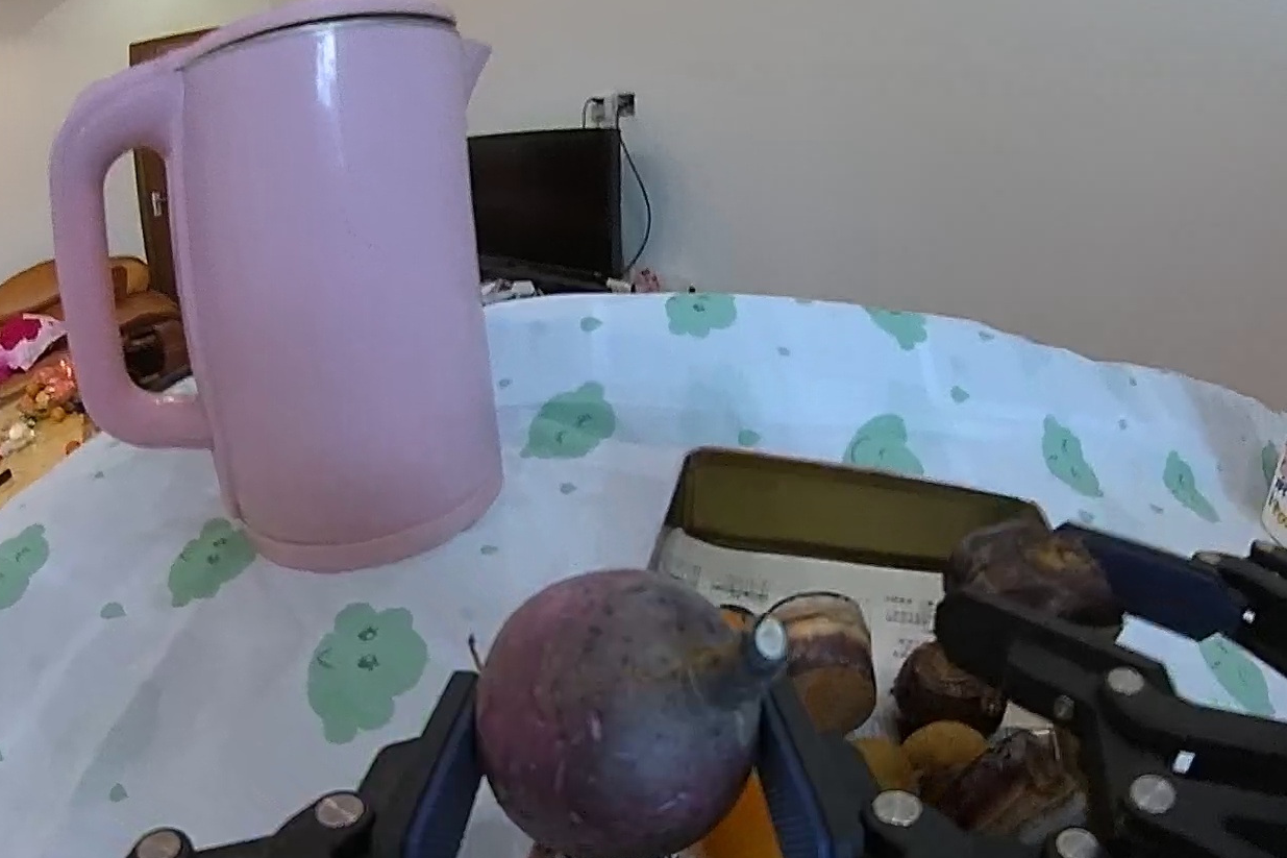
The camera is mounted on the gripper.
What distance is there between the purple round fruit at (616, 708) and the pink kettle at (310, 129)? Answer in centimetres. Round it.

21 cm

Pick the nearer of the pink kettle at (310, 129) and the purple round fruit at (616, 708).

the purple round fruit

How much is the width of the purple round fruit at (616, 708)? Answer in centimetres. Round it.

5 cm

